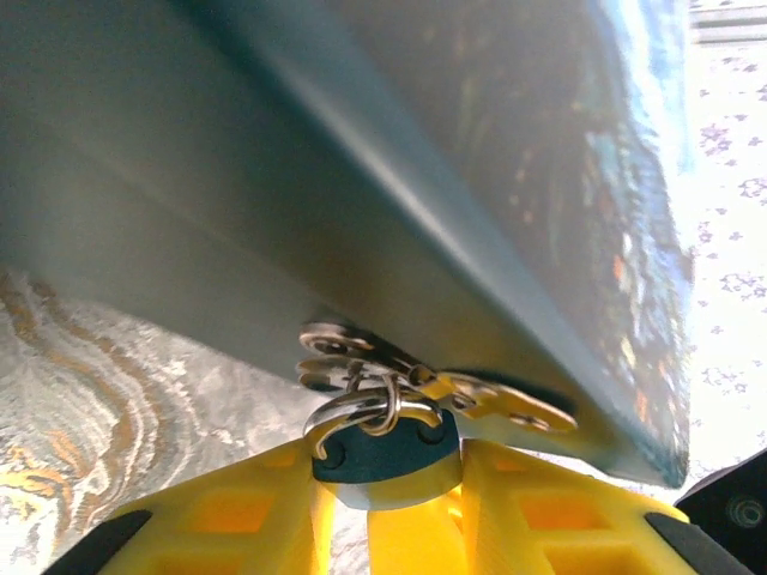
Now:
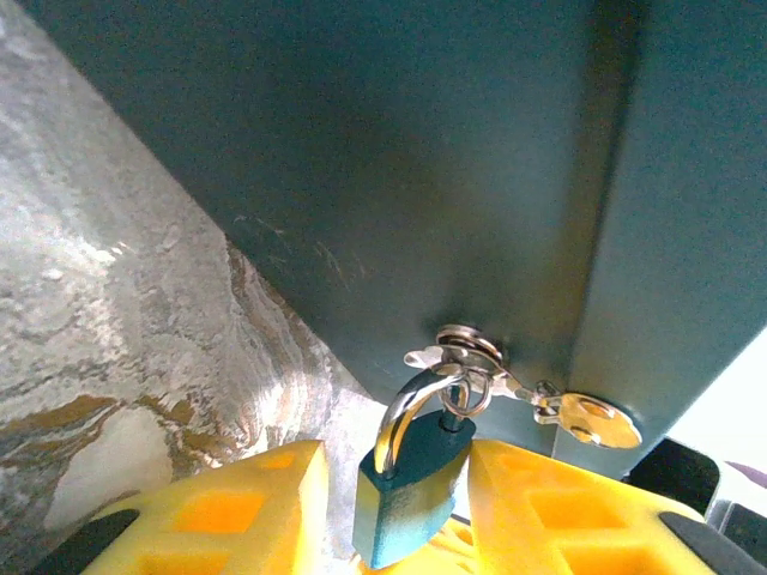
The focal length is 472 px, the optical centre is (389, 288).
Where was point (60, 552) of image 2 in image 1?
on the gripper
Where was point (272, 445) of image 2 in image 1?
[116, 472]
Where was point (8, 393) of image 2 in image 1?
out of view
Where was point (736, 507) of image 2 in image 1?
hidden
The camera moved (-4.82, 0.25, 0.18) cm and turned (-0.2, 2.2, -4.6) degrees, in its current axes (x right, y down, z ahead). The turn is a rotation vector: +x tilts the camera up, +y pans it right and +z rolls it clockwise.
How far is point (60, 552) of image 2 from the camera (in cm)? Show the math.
Same point in image 1: it moves with the camera, so can't triangulate
Depth by eye ≈ 5.5 cm
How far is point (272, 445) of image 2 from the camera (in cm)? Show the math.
Same point in image 1: (116, 472)
Lens distortion: small
Corrected for the turn = (116, 472) rotated by (0.2, -2.2, 4.6) degrees = (77, 451)
Shift in x = 77 - 272 = -195 px
Pixels from centre = 77 - 389 = -312 px
Depth = (focal length × move right - pixels from centre × move ahead) / shift = (472 × (-4.82) - (-312) × 0.18) / (-195) = (-2275.04 - (-56.16)) / (-195) = -2218.88 / (-195) = 11.4 cm
